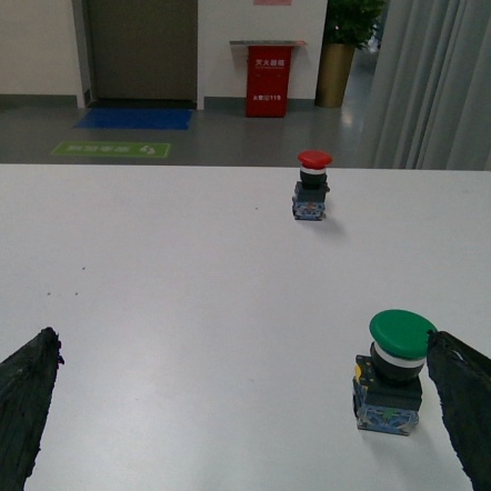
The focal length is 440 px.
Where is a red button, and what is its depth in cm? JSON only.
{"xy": [314, 160], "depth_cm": 48.8}
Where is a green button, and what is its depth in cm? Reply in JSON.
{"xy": [399, 330], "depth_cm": 24.0}
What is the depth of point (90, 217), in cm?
52.7
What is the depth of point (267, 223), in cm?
50.8
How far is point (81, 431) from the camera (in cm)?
27.8
